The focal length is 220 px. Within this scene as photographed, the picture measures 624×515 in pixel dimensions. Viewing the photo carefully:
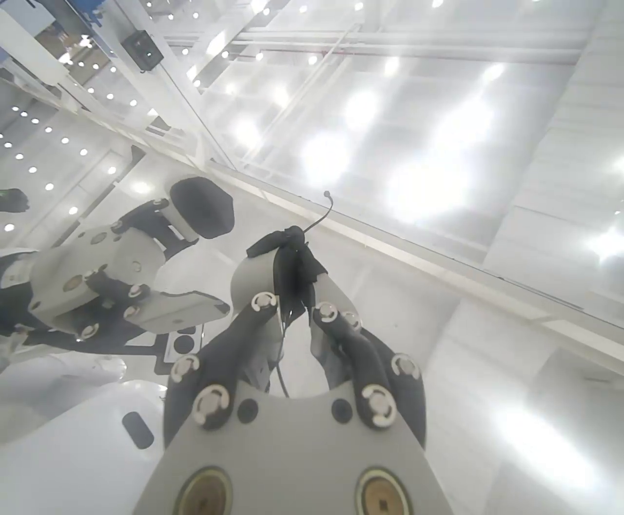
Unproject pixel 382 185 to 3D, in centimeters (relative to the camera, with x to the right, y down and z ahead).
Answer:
(170.4, -145.7, 447.2)

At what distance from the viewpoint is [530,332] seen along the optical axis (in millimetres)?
4230

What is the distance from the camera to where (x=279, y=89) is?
5071mm

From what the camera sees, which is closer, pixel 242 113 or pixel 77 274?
pixel 77 274

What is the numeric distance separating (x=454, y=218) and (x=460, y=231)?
277 millimetres

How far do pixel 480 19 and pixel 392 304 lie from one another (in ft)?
19.072

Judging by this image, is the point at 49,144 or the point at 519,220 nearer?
the point at 519,220

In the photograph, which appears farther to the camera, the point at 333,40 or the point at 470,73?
the point at 333,40

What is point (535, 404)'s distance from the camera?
157.77 inches

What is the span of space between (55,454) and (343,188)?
4.827 metres

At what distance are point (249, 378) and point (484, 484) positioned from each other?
6664 mm

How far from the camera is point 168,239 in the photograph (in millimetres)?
177

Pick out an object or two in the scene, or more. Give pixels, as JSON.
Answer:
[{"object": "zip tie", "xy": [320, 219]}]

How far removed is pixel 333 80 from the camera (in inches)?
194.29

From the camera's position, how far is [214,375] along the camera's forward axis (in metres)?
0.068

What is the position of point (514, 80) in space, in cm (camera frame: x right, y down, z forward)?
(397.3, -325.1, 403.6)

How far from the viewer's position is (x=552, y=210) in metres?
3.759

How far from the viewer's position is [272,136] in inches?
196.68
